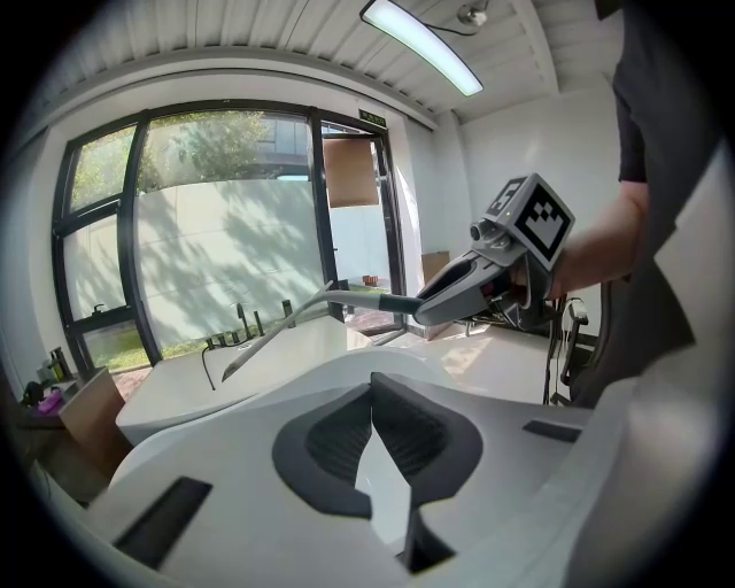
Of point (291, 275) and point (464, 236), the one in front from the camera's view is point (291, 275).
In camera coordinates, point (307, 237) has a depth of 1.42 m.
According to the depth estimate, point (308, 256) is 1.45 m from the camera.
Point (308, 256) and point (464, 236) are 1.81 m apart.
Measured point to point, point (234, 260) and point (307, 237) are 0.62 m apart.
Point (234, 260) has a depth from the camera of 1.10 m.
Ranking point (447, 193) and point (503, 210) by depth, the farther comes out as point (447, 193).
